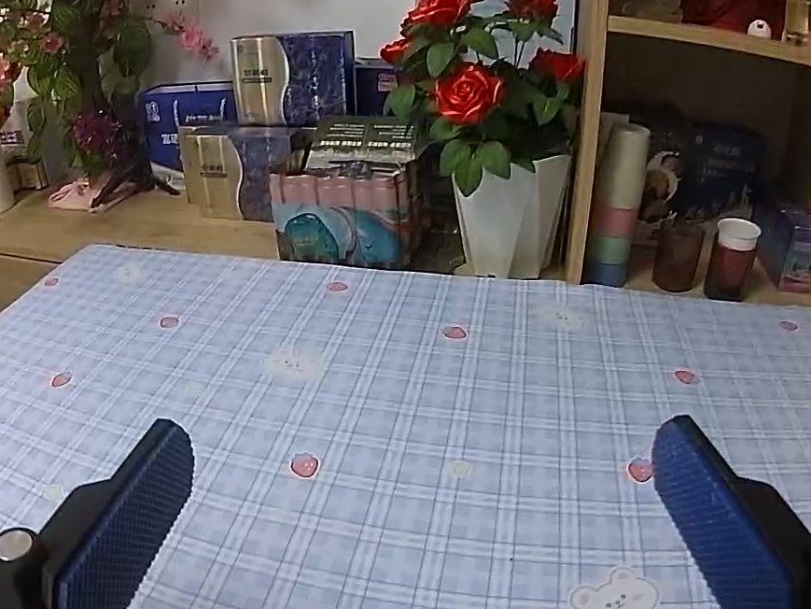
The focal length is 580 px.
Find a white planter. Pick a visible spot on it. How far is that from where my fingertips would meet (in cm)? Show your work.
Where the fingertips would meet: at (430, 424), depth ≈ 12.9 cm
White planter: at (509, 220), depth ≈ 76.7 cm
Forward = object depth - fingertip depth = 76.7 - 12.9 = 63.8 cm
Right of the fingertips ≈ 11.1 cm
Down from the fingertips ≈ -9.6 cm
Total distance = √(forward² + right² + down²) = √(63.8² + 11.1² + (-9.6)²) = 65.5 cm
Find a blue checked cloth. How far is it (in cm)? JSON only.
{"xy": [426, 549], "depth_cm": 40.2}
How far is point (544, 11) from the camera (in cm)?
67.9
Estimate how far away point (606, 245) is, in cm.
76.8
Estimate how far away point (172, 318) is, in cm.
67.9
